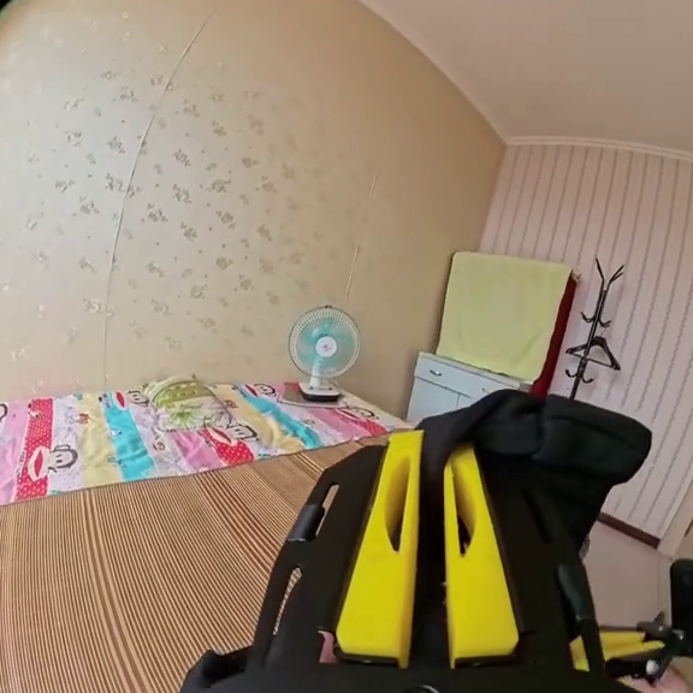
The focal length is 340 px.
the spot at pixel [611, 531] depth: 1.6 m
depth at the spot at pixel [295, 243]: 1.7 m
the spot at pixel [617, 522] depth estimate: 1.6 m
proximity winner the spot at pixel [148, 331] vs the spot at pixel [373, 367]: The spot at pixel [148, 331]
